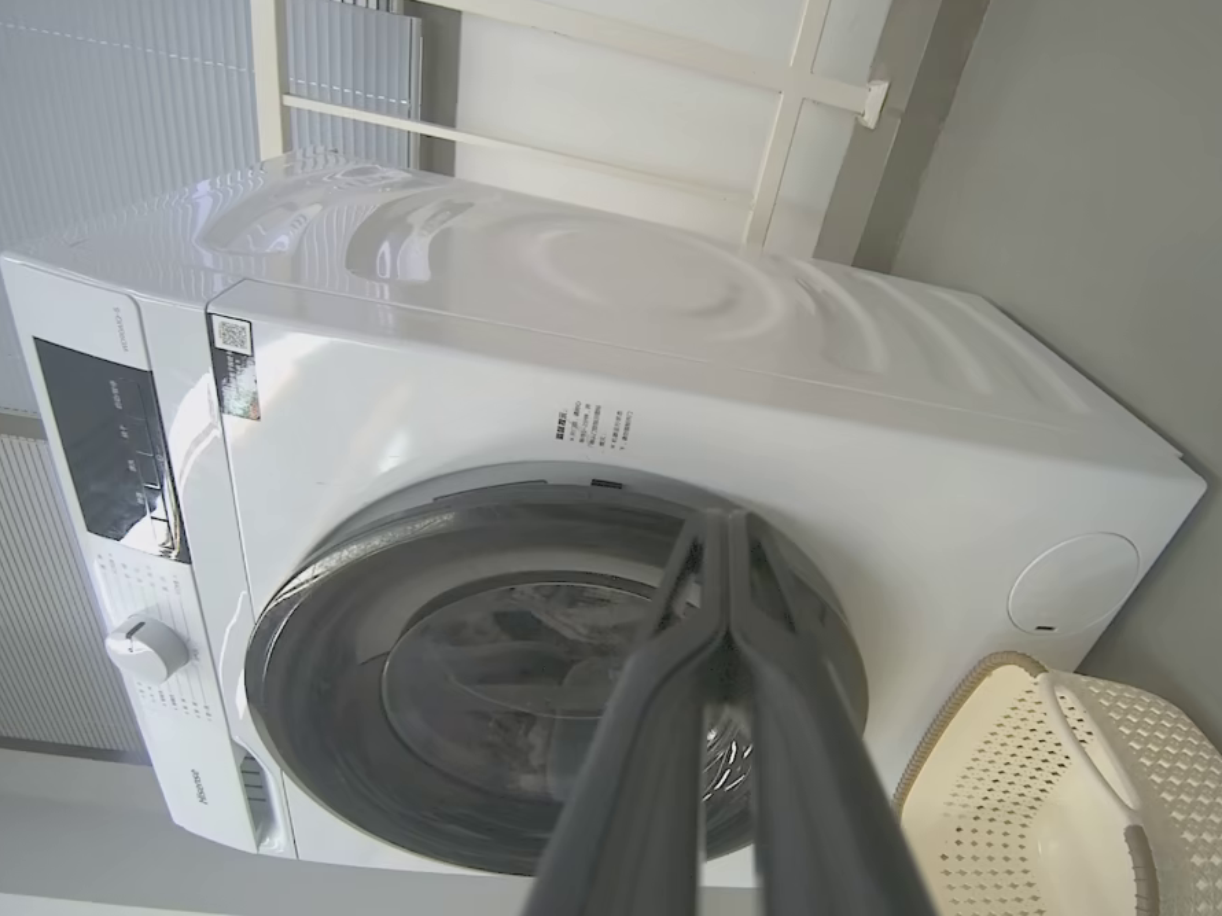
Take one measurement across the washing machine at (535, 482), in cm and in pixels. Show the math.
True size ≈ 80.5 cm
Edges: (96, 592), (1054, 354)
Size in pixels = √((1054 − 96)² + (592 − 354)²) = 987 px
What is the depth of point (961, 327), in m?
0.645
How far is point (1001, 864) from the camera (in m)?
0.575
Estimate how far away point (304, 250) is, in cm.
45.2
